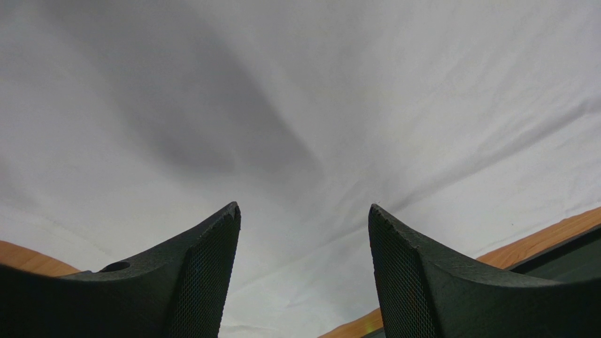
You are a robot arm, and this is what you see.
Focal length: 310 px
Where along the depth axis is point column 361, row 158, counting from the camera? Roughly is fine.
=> It's 188 mm away.
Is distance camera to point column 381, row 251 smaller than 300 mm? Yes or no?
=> Yes.
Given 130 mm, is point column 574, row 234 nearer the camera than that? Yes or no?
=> No.
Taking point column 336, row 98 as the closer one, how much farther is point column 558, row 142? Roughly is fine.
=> Close to 53 mm.
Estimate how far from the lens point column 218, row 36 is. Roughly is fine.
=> I'd say 132 mm.
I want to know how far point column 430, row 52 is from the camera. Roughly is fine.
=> Depth: 155 mm.
